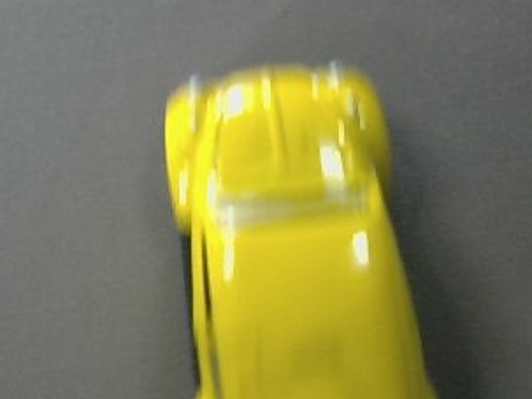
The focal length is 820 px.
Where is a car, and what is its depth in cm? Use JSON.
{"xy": [315, 391], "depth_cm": 13.9}
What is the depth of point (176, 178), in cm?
17.5
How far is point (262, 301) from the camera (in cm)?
14.5
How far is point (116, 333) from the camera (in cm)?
18.0
